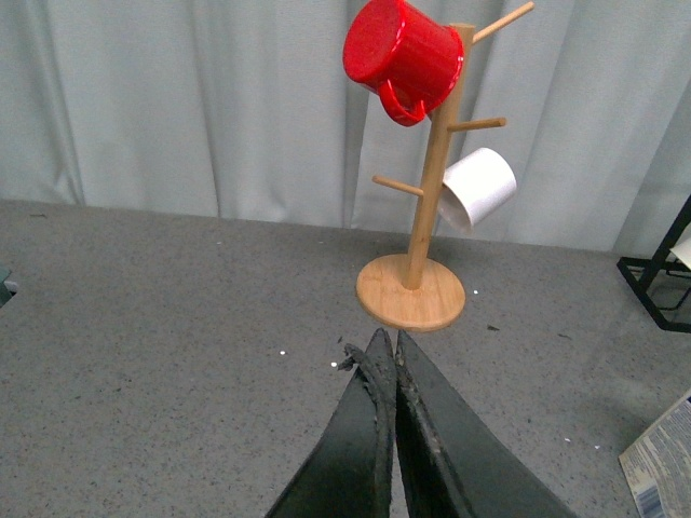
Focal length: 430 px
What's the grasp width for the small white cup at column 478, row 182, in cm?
about 6.2 cm
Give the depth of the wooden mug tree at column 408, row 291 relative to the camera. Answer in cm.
about 51.2 cm
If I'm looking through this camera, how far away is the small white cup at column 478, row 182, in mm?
about 435 mm
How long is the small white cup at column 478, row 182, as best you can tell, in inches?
about 3.5 in
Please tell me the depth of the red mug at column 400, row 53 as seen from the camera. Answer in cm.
about 30.7 cm
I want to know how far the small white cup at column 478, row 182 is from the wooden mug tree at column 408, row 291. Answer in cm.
about 15.1 cm
